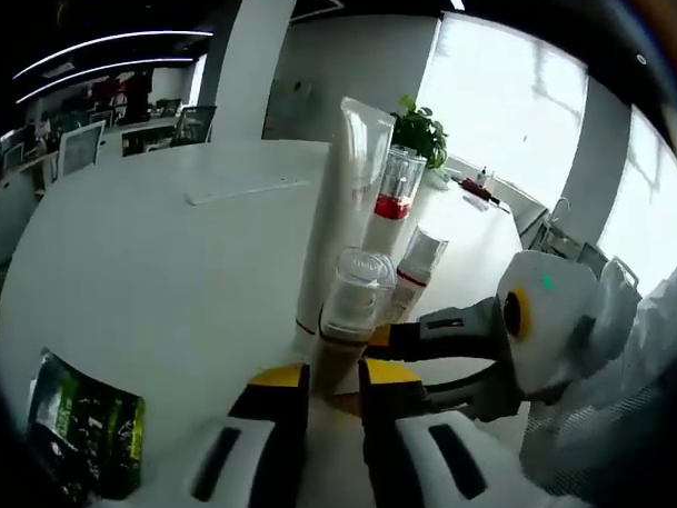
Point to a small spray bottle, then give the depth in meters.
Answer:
(417,270), 0.167 meters

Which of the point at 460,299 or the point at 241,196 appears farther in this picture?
the point at 241,196

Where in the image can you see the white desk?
(121,276)

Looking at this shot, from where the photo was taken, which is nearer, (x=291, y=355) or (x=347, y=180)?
(x=347, y=180)

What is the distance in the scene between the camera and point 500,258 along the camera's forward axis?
1.578 ft

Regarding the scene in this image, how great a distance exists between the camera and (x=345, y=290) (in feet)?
0.360

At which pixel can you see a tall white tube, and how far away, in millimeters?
[338, 215], 117 millimeters

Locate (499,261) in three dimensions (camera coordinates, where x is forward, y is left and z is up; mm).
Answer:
(462, -382, -18)

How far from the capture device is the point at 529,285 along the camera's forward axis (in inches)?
3.12

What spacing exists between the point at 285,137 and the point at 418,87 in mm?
2048

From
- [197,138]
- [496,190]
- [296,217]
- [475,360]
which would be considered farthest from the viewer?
[496,190]

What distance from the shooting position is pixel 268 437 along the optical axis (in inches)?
1.89

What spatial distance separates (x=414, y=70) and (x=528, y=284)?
2.830 meters

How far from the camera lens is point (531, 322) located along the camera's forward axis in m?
0.073

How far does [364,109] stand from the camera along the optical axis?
0.312 feet

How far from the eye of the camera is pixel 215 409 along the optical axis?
0.126 meters

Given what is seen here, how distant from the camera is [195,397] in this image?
0.127 metres

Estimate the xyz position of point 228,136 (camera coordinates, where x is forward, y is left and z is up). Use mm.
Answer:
(2287, 1289, 1384)

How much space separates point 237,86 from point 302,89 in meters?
1.013

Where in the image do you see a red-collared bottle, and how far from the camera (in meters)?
(388, 198), 0.166 meters

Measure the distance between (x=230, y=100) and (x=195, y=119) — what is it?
2.478ft

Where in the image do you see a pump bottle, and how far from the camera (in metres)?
[350, 319], 0.114 metres
